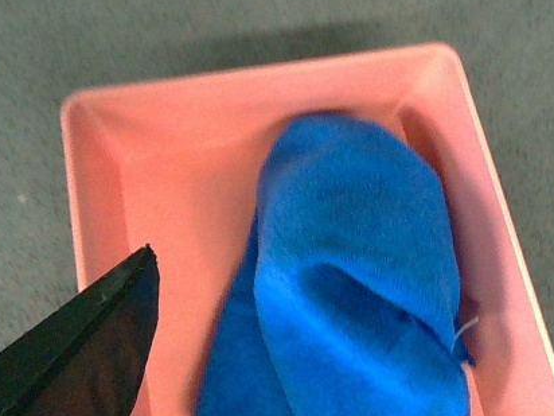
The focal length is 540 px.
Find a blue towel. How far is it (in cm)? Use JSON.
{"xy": [350, 287], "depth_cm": 29.2}
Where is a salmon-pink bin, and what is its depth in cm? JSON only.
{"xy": [143, 166], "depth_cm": 39.2}
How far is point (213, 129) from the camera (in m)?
0.372
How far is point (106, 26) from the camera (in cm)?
42.6
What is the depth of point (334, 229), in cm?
28.2
